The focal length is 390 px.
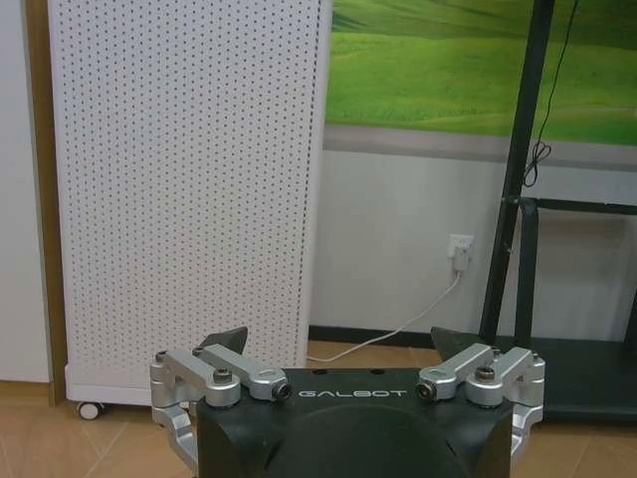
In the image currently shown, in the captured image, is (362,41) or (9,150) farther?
(362,41)

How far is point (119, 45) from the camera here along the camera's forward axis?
0.756 m

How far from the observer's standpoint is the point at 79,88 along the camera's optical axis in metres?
0.772

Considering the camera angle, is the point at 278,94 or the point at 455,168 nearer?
the point at 278,94

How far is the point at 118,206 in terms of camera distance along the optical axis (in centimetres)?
82.3

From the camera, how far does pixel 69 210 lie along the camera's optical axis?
823mm

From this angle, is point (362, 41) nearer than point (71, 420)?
No

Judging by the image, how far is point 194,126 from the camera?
790mm

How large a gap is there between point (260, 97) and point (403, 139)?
660 mm

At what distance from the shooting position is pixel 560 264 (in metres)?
1.392

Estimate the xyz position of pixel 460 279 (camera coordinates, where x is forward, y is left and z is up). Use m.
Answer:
(1.404, -0.501, -0.121)

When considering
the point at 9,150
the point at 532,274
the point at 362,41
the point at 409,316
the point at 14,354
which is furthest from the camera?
the point at 409,316

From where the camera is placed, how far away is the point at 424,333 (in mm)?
1447

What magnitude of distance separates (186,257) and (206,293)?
90 mm

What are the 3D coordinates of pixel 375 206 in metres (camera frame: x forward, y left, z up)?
(1.351, -0.190, 0.133)

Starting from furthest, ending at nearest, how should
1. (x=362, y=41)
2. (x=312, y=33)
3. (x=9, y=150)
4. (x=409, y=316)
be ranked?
(x=409, y=316) > (x=362, y=41) > (x=9, y=150) > (x=312, y=33)

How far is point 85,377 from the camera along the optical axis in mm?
907

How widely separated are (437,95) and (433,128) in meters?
0.107

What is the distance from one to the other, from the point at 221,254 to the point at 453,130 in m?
0.890

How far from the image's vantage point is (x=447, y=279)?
4.607ft

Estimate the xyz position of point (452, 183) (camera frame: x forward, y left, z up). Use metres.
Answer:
(1.334, -0.449, 0.210)

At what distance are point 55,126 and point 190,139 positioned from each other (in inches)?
10.98

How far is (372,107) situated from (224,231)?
0.721 m
